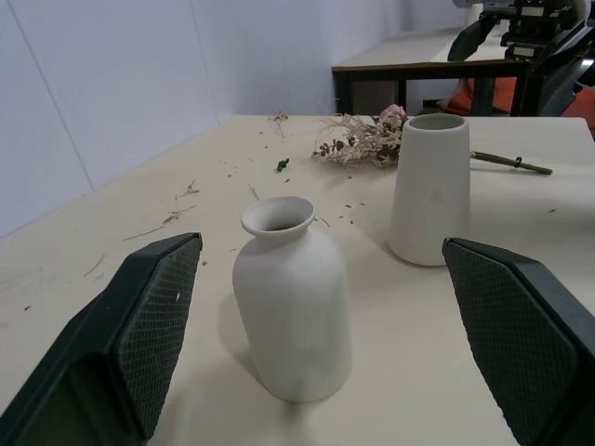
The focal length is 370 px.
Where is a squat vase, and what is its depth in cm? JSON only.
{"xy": [293, 307], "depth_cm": 20.9}
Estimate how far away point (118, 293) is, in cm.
6.7
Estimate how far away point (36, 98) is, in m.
0.563
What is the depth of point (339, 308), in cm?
22.1
